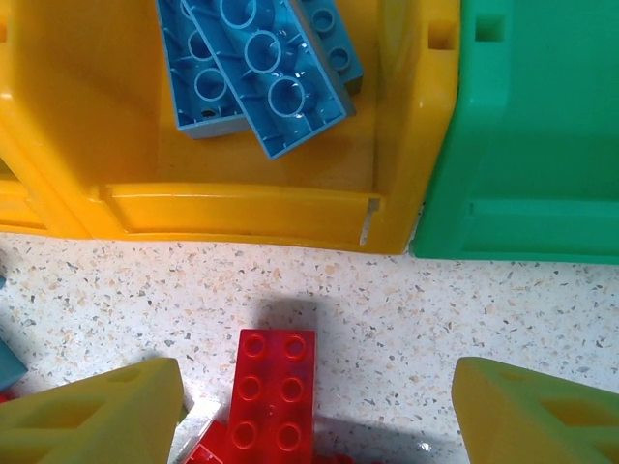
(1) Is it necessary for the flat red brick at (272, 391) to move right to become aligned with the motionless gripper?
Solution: yes
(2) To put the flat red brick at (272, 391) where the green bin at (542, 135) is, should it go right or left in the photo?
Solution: right
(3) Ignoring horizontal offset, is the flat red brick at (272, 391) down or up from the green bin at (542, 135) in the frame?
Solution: down
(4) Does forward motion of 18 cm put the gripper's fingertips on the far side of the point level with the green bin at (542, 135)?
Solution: yes
